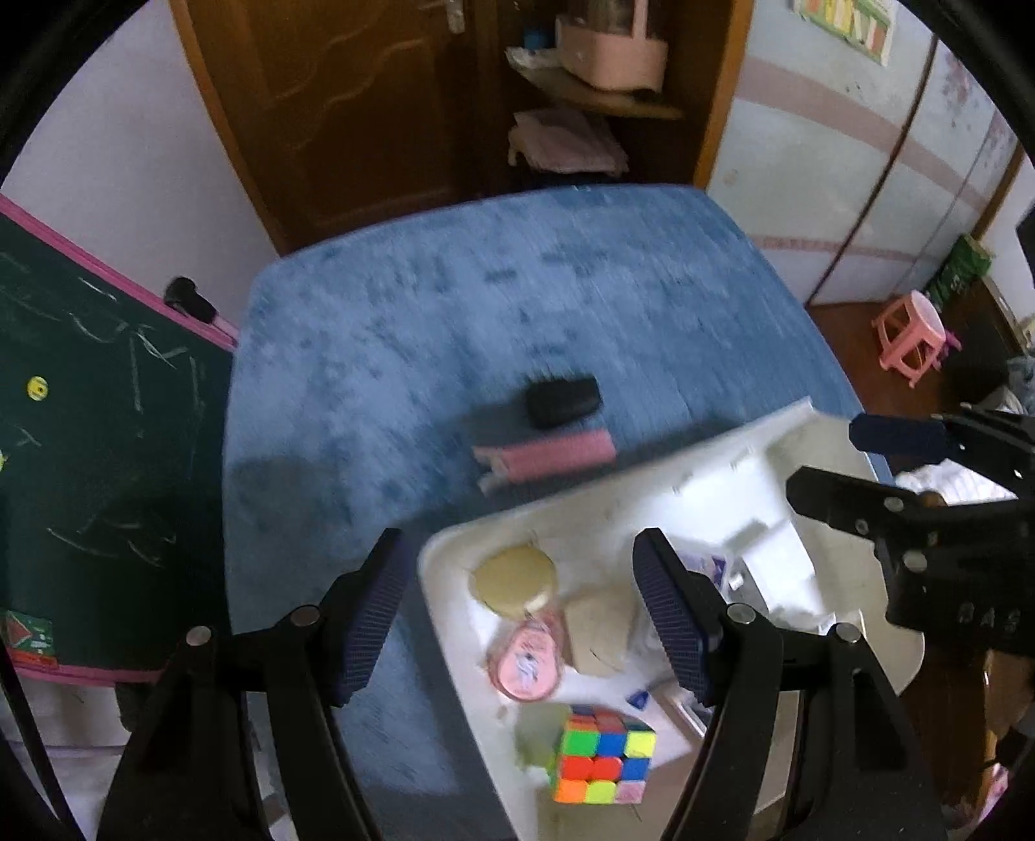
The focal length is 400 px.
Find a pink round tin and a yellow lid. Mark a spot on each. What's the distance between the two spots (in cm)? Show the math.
Pink round tin: pixel (528, 659), depth ≈ 22.9 cm
Yellow lid: pixel (513, 572), depth ≈ 25.0 cm
Difference in the image plane ≈ 5.7 cm
Depth difference = 25.0 - 22.9 = 2.1 cm
Straight-line distance = sqrt(difference in the image plane^2 + depth difference^2) = sqrt(5.7^2 + 2.1^2) = 6.1 cm
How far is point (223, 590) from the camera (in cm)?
37.1
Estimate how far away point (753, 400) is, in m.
0.322
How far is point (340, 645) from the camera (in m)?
0.068
